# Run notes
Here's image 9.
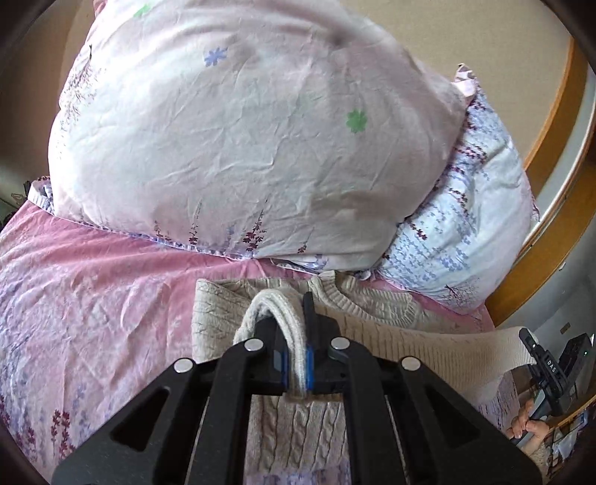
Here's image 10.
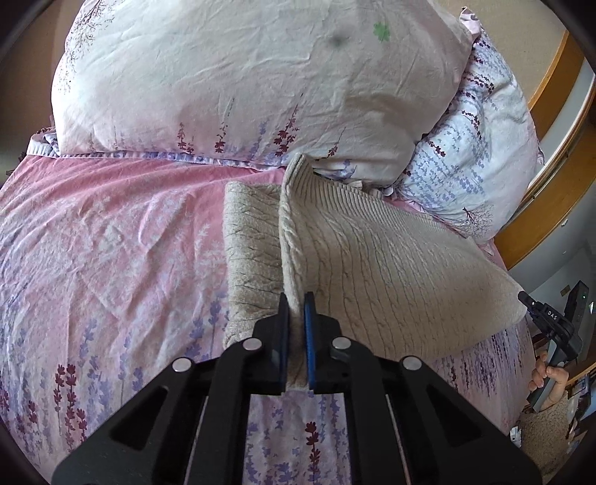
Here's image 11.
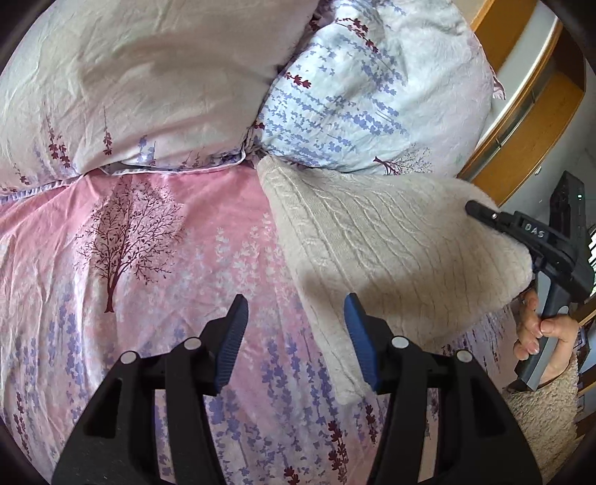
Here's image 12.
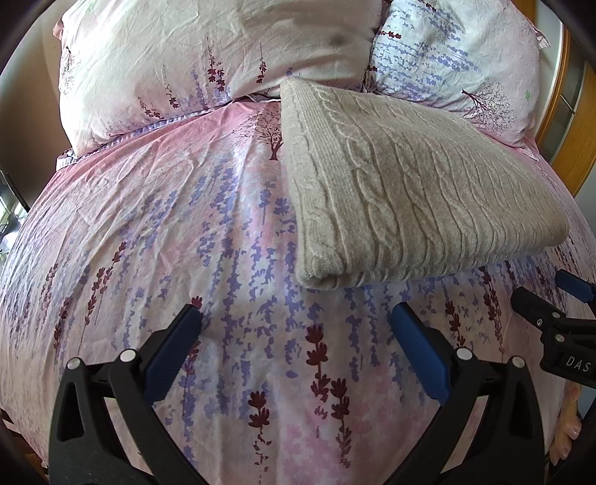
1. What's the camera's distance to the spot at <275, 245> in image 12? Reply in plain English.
The spot at <275, 245> in image 12 lies at roughly 12.7 centimetres from the camera.
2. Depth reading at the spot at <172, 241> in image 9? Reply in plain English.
Relative to the camera, the spot at <172, 241> in image 9 sits at a depth of 22.6 centimetres.
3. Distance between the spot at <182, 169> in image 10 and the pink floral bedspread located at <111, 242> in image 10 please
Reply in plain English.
The Euclidean distance from the spot at <182, 169> in image 10 to the pink floral bedspread located at <111, 242> in image 10 measures 10.7 centimetres.
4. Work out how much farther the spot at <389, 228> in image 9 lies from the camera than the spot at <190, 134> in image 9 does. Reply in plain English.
The depth offset of the spot at <389, 228> in image 9 relative to the spot at <190, 134> in image 9 is 14.8 centimetres.
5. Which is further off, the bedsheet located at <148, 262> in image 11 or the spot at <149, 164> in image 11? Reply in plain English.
Of the bedsheet located at <148, 262> in image 11 and the spot at <149, 164> in image 11, the one with the larger depth is the spot at <149, 164> in image 11.
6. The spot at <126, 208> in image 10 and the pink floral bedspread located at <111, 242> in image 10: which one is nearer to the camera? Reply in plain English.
Of the spot at <126, 208> in image 10 and the pink floral bedspread located at <111, 242> in image 10, nearest the camera position is the pink floral bedspread located at <111, 242> in image 10.
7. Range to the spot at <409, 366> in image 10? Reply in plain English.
The camera is separated from the spot at <409, 366> in image 10 by 6.2 centimetres.
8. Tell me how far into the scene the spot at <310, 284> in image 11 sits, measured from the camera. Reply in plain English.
The camera is separated from the spot at <310, 284> in image 11 by 14.8 centimetres.
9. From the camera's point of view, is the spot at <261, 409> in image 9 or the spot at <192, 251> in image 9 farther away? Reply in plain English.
Looking at the spot at <192, 251> in image 9 and the spot at <261, 409> in image 9, the one further back is the spot at <192, 251> in image 9.
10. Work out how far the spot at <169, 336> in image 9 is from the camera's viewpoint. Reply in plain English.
The distance between the lens and the spot at <169, 336> in image 9 is 17.8 centimetres.
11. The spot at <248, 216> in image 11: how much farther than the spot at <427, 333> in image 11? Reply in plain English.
The extra depth of the spot at <248, 216> in image 11 over the spot at <427, 333> in image 11 is 7.2 centimetres.
